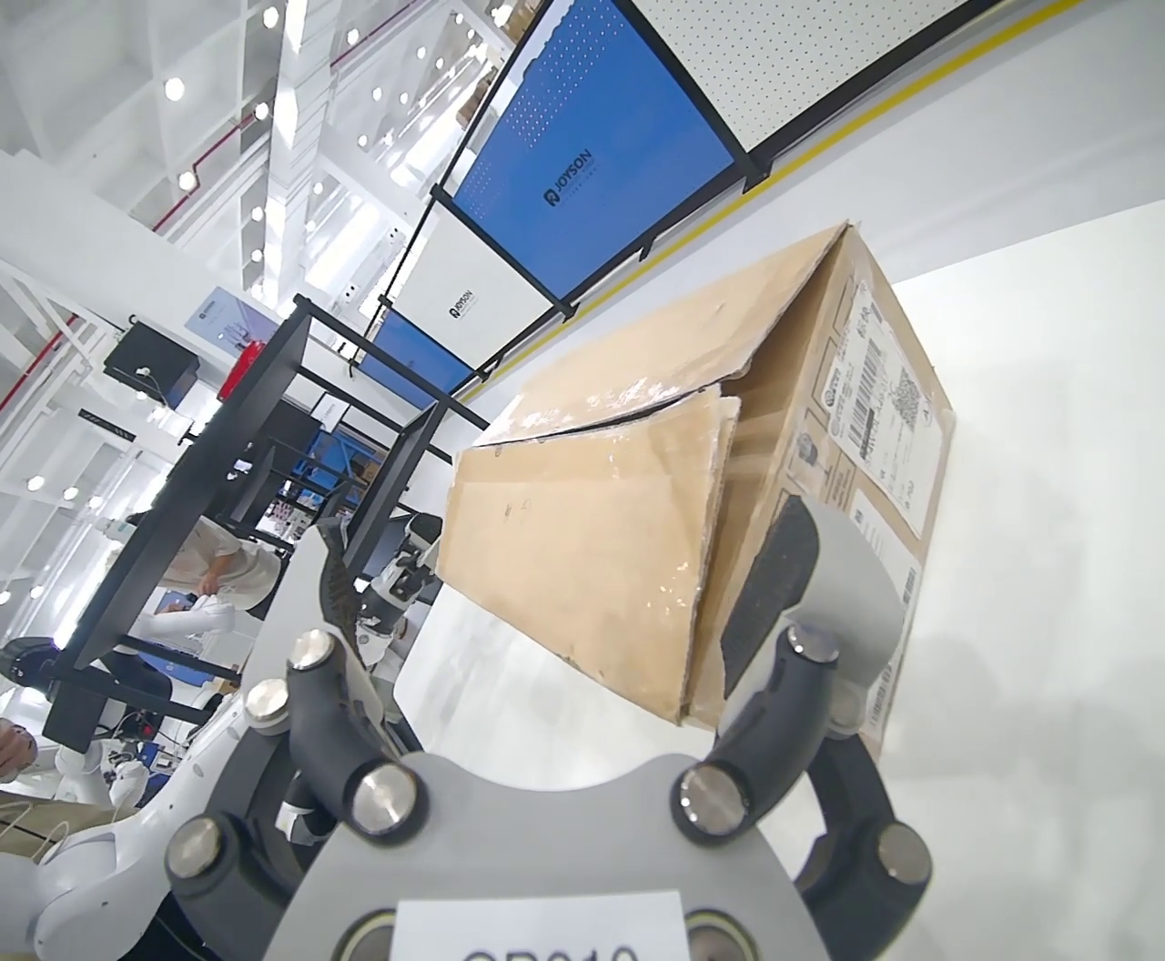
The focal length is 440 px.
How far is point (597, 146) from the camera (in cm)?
207.7
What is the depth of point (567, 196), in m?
2.37
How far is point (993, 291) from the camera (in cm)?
29.2
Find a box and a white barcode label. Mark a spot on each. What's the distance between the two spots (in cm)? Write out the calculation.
Box: pixel (608, 515), depth ≈ 21.5 cm
White barcode label: pixel (884, 421), depth ≈ 22.3 cm
Gap in the image plane ≈ 15.4 cm
Depth gap = 22.3 - 21.5 = 0.8 cm
Straight-line distance = √(gap in the image plane² + depth gap²) = √(15.4² + 0.8²) = 15.4 cm
